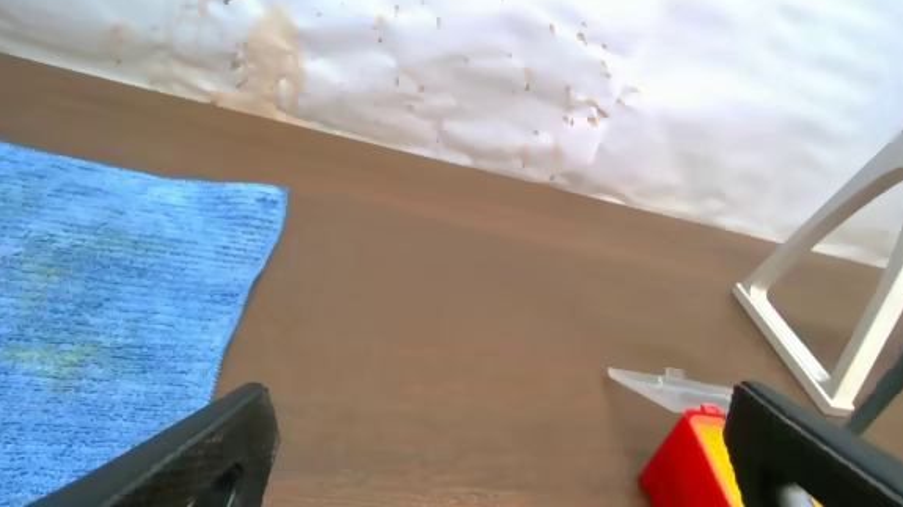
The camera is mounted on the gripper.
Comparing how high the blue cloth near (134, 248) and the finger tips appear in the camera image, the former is higher.
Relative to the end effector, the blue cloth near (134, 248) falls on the left.
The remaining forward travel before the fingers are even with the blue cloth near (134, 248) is 204 mm.
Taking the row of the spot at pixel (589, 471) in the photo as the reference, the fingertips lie above it.
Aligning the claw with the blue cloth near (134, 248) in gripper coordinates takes 247 mm to the left and 87 mm down.
